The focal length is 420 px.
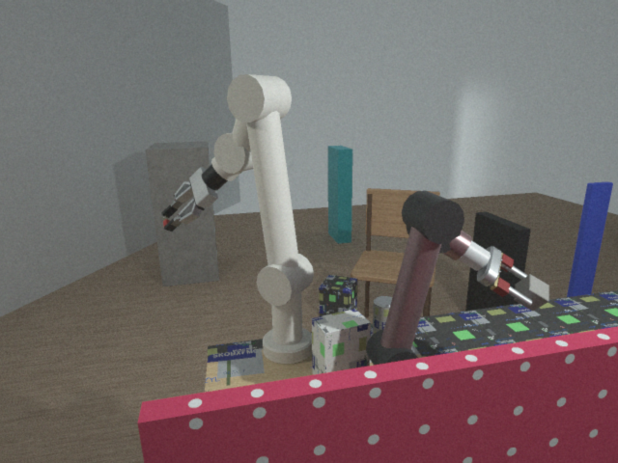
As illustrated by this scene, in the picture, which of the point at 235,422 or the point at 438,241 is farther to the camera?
the point at 438,241

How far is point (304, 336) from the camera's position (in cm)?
99.9

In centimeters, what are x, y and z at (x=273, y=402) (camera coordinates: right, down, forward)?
(-2.3, 11.4, 28.1)

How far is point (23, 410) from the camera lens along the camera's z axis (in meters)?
1.965

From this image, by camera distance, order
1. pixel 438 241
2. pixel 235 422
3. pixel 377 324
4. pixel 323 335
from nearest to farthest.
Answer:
1. pixel 235 422
2. pixel 438 241
3. pixel 323 335
4. pixel 377 324

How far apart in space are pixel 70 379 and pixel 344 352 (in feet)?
6.400

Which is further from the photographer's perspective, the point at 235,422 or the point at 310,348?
the point at 310,348

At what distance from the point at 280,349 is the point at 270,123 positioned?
49.2cm

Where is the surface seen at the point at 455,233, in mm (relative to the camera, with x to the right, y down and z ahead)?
(240, 4, 689)

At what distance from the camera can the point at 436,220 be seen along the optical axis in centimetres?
67.3

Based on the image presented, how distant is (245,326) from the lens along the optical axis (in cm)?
266.0

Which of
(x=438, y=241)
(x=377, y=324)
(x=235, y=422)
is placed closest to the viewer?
(x=235, y=422)

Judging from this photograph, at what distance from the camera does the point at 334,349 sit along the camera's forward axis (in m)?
0.805

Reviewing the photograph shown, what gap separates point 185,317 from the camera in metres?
2.782

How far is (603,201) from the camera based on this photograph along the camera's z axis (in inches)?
81.55

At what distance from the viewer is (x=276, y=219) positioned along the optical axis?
883 millimetres

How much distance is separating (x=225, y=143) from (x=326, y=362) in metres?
0.524

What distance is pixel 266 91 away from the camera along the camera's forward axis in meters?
0.804

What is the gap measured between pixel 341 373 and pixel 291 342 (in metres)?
0.674

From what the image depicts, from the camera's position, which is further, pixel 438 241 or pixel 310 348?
pixel 310 348

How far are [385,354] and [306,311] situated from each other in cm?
212.8

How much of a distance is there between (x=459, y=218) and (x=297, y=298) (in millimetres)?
410

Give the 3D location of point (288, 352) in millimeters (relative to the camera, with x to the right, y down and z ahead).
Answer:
(-46, 270, 940)
